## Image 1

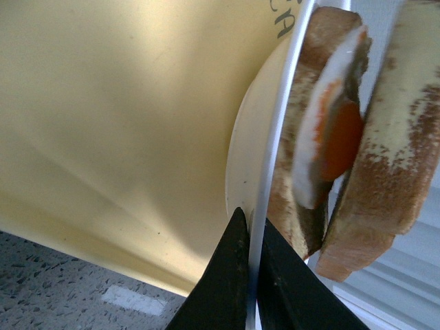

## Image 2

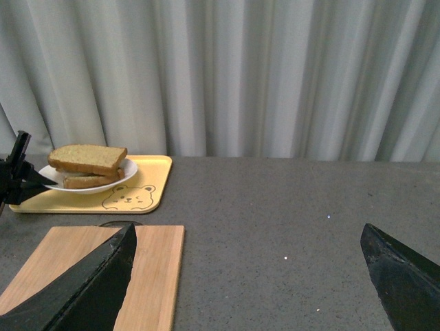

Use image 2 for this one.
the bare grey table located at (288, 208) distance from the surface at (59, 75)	58.7 centimeters
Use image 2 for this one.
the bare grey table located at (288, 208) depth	55.5 centimeters
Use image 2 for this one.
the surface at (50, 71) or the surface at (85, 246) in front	the surface at (85, 246)
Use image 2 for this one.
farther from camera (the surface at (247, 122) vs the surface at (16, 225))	the surface at (247, 122)
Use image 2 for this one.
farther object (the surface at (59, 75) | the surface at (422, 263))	the surface at (59, 75)
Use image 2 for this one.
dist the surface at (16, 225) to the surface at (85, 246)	17.7 centimeters
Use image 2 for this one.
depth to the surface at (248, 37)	61.1 centimeters
